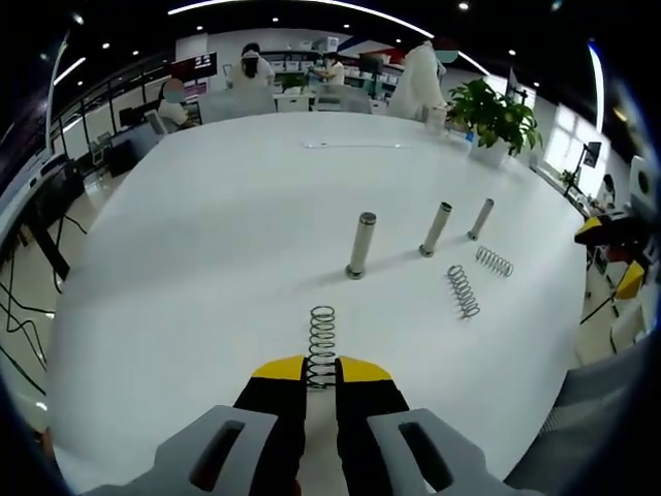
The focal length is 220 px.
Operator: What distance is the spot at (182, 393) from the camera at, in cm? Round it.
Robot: 10 cm
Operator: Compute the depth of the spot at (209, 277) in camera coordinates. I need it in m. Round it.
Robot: 0.17 m
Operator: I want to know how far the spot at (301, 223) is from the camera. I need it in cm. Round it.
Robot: 23 cm
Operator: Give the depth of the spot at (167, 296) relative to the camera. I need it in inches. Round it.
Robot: 6 in
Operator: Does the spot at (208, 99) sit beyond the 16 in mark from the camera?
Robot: yes
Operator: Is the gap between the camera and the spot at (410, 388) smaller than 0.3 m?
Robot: yes
